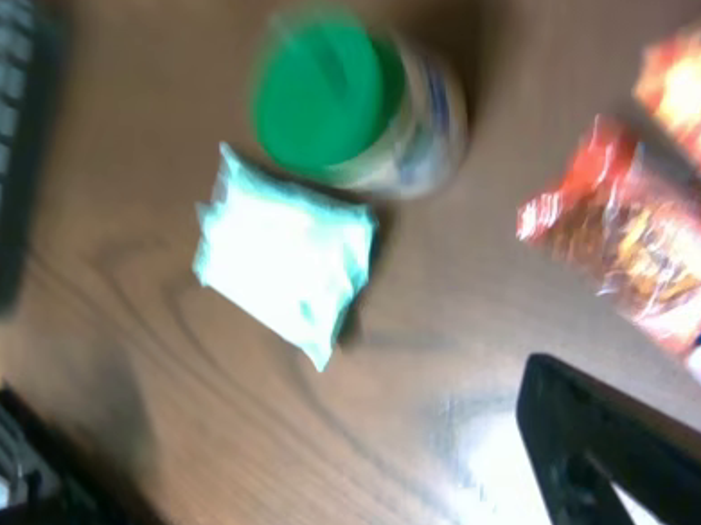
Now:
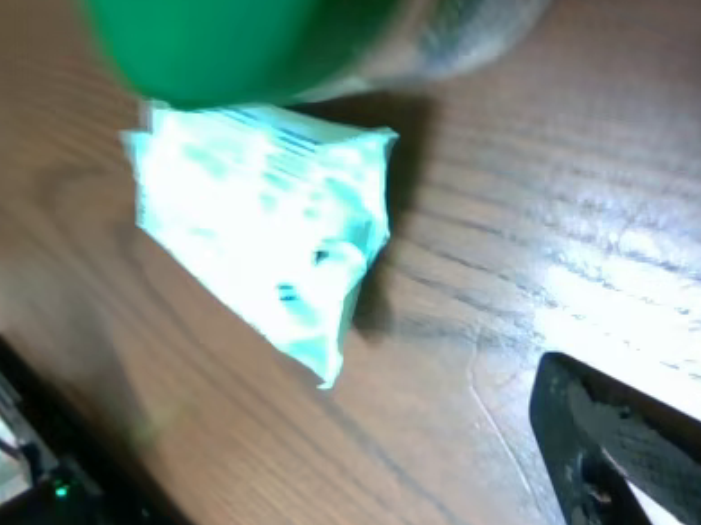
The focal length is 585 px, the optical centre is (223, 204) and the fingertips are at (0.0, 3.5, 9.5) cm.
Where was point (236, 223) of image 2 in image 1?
[276, 255]
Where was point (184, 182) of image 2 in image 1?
[243, 231]
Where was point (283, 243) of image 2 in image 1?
[306, 271]
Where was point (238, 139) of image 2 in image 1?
[283, 205]
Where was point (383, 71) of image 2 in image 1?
[381, 179]
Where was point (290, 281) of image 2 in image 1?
[306, 299]
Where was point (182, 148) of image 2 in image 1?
[243, 212]
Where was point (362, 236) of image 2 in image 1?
[352, 275]
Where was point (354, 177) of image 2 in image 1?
[353, 233]
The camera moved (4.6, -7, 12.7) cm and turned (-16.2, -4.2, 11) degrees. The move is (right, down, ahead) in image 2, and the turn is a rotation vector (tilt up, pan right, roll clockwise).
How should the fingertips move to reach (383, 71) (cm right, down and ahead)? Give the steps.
Match in image 1: (381, 179)
Lens distortion: small
With the camera's turn undone = (381, 179) rotated by (16.2, 4.2, -11) degrees = (414, -33)
Shift in y = -33 - 71 = -104 px
Pixels from centre = -33 - 204 = -237 px
Depth = (focal length * move down - pixels from centre * move ahead) / shift = (585 * (-7) - (-237) * 12.7) / (-104) = (-4095 - (-3009.9)) / (-104) = -1085.1 / (-104) = 10.4 cm
Right of the camera = (x - centre x) * depth / focal length = (383 - 223) * 10.4 / 585 = 2.8 cm
Down from the camera = (y - centre y) * depth / focal length = (71 - 204) * 10.4 / 585 = -2.4 cm
Offset = (right, down, depth) - fingertips = (2.8, -2.4, 10.4) - (0.0, 3.5, 9.5) = (2.8, -5.9, 0.9) cm
Would the fingertips close on that exact spot? no
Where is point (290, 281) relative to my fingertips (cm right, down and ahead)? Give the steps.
Match in image 1: (306, 299)
Lens distortion: small
With the camera's turn undone = (306, 299) rotated by (16.2, 4.2, -11) degrees = (351, 111)
Shift in y = 111 - 281 = -170 px
Pixels from centre = 111 - 204 = -93 px
Depth = (focal length * move down - pixels from centre * move ahead) / shift = (585 * (-7) - (-93) * 12.7) / (-170) = (-4095 - (-1181.1)) / (-170) = -2913.9 / (-170) = 17.1 cm
Right of the camera = (x - centre x) * depth / focal length = (290 - 223) * 17.1 / 585 = 2.0 cm
Down from the camera = (y - centre y) * depth / focal length = (281 - 204) * 17.1 / 585 = 2.3 cm
Offset = (right, down, depth) - fingertips = (2.0, 2.3, 17.1) - (0.0, 3.5, 9.5) = (2.0, -1.2, 7.6) cm
Would the fingertips close on that exact spot? no
